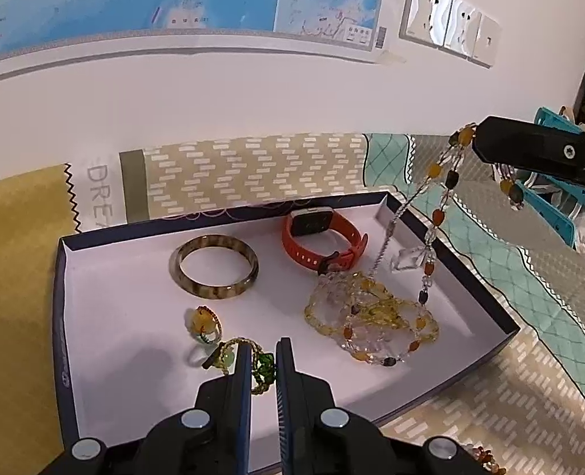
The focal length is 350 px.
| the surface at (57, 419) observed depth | 0.14 m |
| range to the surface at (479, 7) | 0.40 m |
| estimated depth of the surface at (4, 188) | 0.23 m |
